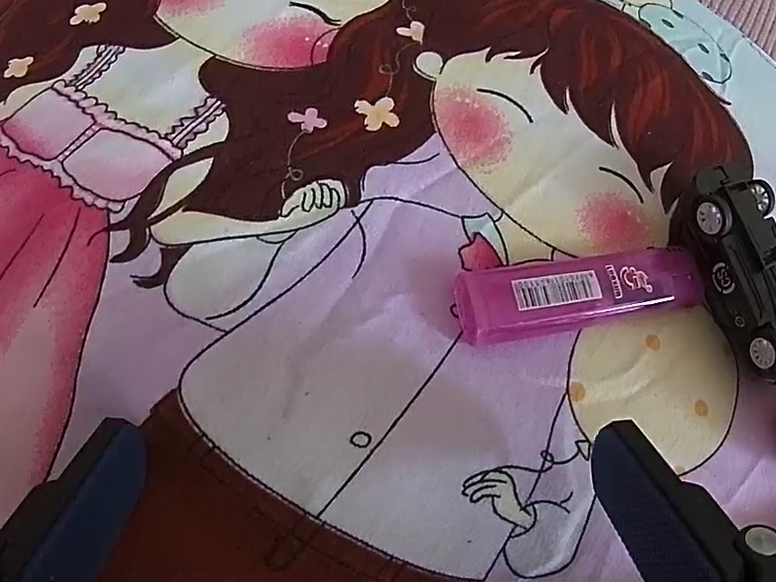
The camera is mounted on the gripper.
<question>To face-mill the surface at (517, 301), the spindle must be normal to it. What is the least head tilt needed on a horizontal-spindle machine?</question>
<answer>83°</answer>
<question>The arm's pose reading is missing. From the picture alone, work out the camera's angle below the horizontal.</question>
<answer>62°</answer>
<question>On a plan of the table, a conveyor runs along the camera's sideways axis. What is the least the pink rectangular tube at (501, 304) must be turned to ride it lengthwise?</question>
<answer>11°</answer>
